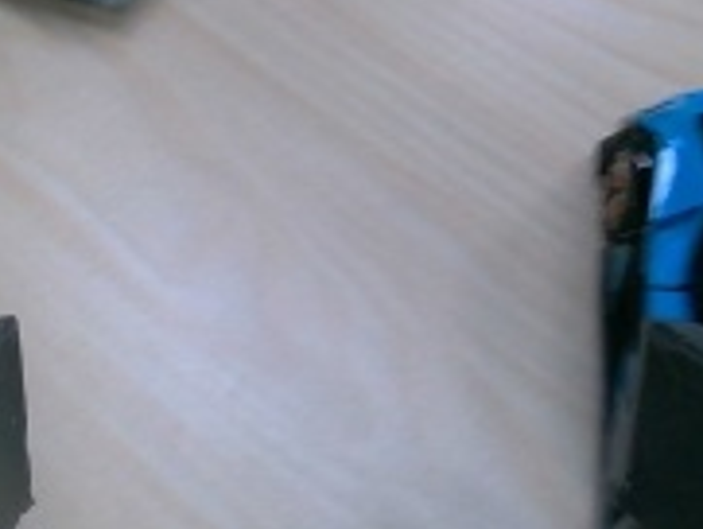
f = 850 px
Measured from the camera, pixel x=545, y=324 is 18.2 centimeters away.
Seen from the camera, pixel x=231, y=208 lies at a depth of 19.9 centimeters.
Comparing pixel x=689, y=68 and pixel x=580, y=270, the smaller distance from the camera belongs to pixel x=580, y=270.
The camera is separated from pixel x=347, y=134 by 21.2 centimeters.
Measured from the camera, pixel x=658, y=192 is 16.9 centimeters away.
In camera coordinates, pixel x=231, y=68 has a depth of 22.6 centimeters.
